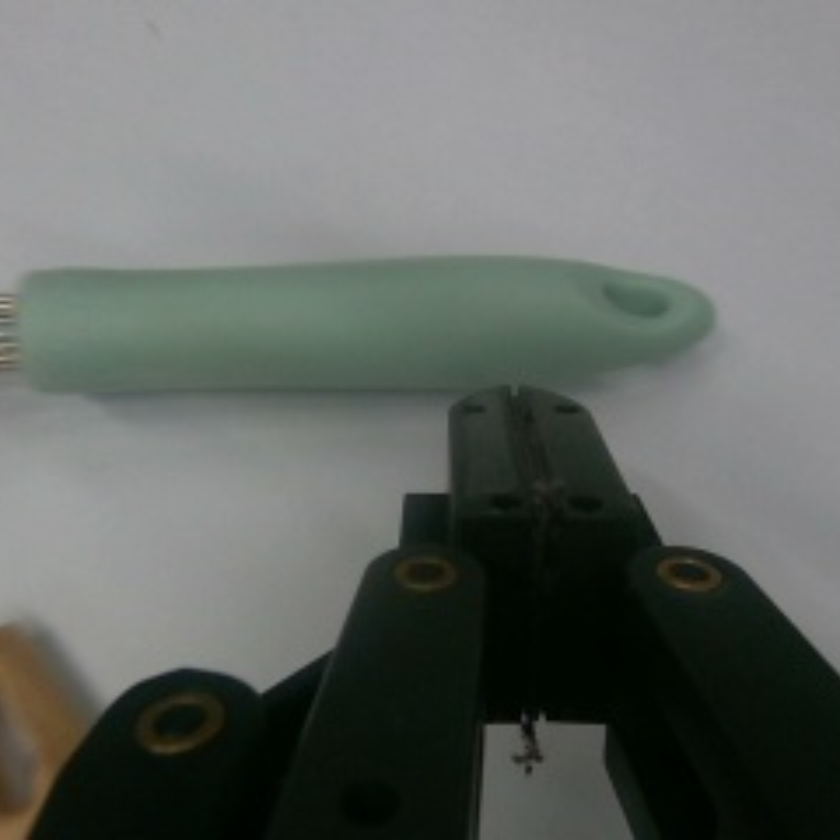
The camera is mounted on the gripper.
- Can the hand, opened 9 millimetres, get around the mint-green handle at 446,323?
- No.
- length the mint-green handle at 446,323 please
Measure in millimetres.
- About 133 millimetres, I think.
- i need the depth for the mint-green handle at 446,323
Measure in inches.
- That's 5.6 inches.
